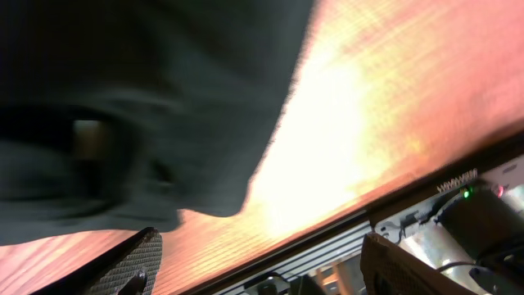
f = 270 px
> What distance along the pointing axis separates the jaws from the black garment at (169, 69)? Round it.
Looks like 0.08 meters.
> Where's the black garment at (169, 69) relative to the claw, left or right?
Left.
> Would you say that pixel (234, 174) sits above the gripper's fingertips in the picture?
Yes.
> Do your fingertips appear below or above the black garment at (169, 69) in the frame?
In the frame, the fingertips are below the black garment at (169, 69).
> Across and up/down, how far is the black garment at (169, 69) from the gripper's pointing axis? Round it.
It's 0.05 meters to the left and 0.05 meters up in the gripper's frame.
